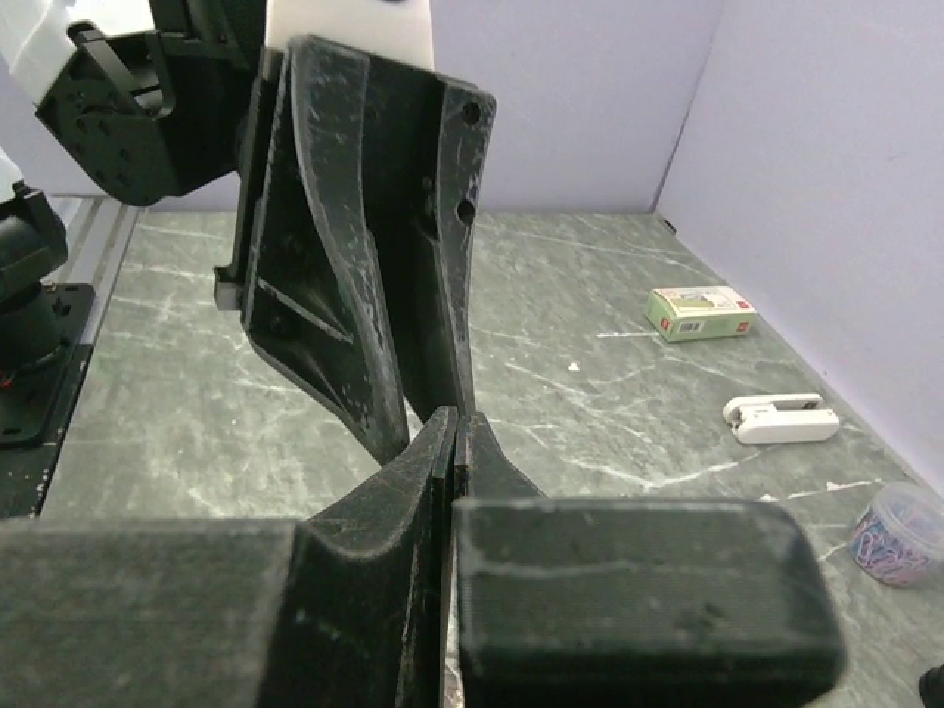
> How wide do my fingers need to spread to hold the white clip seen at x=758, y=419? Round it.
4 cm
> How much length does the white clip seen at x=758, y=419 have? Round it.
10 cm
